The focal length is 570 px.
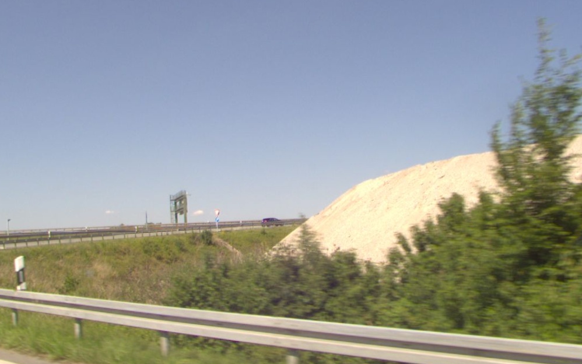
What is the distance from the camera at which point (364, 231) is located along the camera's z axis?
123 ft

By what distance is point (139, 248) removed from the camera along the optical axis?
6663 cm

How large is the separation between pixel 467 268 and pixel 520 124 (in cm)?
225

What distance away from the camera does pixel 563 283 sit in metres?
8.21

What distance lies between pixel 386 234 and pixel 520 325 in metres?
27.3

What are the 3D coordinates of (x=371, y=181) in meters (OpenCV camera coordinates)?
(6.37, 0.07, 45.77)

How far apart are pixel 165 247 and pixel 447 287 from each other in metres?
62.0

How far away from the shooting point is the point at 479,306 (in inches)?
329

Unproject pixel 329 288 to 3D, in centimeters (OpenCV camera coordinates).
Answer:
(62, 167, 924)

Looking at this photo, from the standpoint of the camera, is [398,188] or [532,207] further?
[398,188]

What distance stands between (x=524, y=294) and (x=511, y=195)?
1.36m

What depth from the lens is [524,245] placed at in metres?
8.34

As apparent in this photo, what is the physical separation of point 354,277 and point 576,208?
11.1 ft

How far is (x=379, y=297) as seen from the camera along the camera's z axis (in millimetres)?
9357

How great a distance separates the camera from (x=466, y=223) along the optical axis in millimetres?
10561

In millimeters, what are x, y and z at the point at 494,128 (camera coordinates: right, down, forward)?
(3022, -748, 8770)

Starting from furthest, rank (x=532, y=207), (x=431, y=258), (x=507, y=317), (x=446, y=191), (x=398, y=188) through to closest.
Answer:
1. (x=398, y=188)
2. (x=446, y=191)
3. (x=431, y=258)
4. (x=532, y=207)
5. (x=507, y=317)

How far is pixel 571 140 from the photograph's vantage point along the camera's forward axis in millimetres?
8319

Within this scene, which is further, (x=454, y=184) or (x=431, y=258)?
(x=454, y=184)

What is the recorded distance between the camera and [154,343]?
896 cm

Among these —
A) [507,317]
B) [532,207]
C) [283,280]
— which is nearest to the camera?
[507,317]

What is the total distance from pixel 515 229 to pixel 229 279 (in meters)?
4.97

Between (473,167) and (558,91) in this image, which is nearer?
(558,91)
